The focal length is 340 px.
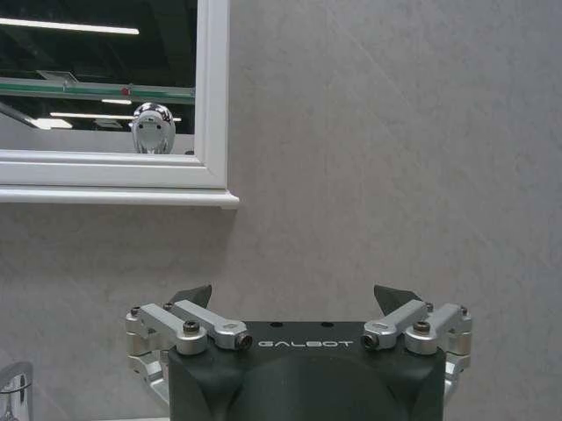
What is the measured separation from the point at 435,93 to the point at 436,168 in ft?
0.455

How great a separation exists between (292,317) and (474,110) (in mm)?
508

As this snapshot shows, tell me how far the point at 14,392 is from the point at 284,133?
0.551 meters

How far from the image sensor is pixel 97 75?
54.9 cm

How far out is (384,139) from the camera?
0.611 meters

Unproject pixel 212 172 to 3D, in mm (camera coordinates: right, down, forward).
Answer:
(-87, -55, 469)

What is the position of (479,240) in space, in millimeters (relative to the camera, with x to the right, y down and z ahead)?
(379, 52, 642)

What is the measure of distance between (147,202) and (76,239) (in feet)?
0.623

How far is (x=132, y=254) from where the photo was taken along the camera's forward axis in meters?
0.566

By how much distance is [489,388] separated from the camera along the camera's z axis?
0.643 meters

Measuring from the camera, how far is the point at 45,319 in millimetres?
558

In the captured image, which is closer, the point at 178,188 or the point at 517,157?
the point at 178,188

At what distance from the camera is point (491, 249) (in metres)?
0.646

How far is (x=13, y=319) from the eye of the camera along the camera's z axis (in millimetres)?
554

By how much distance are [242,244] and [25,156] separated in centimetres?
34.0

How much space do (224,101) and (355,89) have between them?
9.89 inches

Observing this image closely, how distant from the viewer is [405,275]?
617 millimetres

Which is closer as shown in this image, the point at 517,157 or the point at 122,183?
the point at 122,183

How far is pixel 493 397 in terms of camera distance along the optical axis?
0.643 m

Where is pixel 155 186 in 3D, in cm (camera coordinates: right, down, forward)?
(-16.3, -3.6, 46.1)

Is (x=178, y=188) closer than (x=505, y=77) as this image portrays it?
Yes
